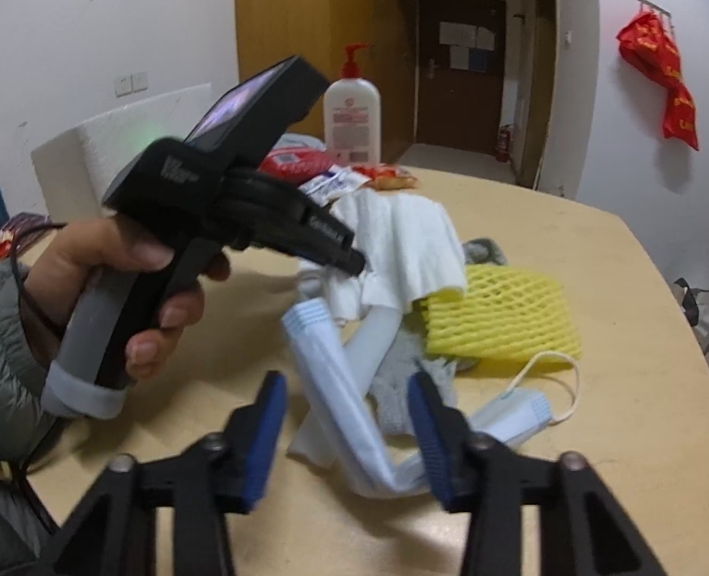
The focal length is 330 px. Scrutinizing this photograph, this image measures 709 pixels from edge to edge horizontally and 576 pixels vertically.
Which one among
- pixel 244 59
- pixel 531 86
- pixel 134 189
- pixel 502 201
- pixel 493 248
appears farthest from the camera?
pixel 531 86

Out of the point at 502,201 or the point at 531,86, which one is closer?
the point at 502,201

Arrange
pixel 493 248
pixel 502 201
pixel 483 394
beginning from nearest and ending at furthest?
1. pixel 483 394
2. pixel 493 248
3. pixel 502 201

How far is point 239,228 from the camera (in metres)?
0.128

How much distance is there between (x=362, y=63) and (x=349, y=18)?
0.369 metres

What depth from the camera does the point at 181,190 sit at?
0.105m

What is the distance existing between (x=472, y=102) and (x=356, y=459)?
4.145m

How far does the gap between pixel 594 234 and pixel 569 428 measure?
31.4 centimetres

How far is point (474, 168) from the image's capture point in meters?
3.037

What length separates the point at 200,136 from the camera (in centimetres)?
14.0

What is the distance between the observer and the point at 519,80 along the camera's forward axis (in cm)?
277.7

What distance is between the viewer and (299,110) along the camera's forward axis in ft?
0.467

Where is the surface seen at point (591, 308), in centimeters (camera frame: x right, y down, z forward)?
(20.7, 1.6, 23.0)

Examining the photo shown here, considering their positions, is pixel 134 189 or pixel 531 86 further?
pixel 531 86

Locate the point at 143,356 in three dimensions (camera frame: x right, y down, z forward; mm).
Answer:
(-92, 29, 119)

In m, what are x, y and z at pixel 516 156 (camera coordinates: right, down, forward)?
(1.645, -1.334, 2.822)

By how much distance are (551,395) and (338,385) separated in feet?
0.461

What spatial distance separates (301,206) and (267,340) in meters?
0.107

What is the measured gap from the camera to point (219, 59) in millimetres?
1341

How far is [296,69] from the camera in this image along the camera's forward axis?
135 mm

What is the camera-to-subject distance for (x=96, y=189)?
204mm

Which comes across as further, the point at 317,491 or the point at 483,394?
the point at 483,394

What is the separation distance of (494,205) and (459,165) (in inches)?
121.95
